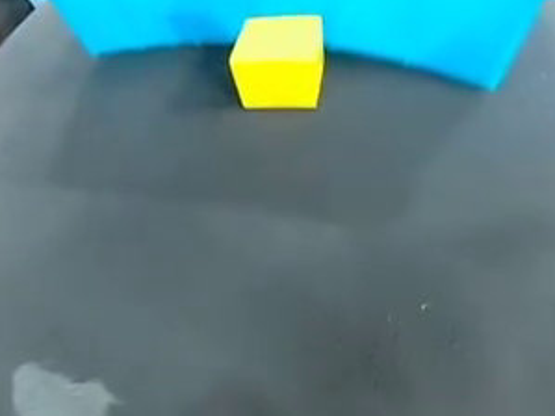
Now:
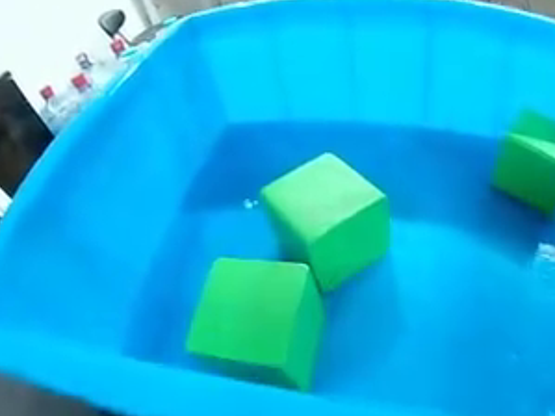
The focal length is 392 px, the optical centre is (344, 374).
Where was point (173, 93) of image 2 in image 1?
out of view
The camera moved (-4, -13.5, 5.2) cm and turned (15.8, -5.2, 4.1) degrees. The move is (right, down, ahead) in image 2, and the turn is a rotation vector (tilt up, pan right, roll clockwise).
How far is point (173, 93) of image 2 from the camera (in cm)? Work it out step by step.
Same point in image 1: out of view, so can't triangulate
Estimated depth ≈ 12.2 cm
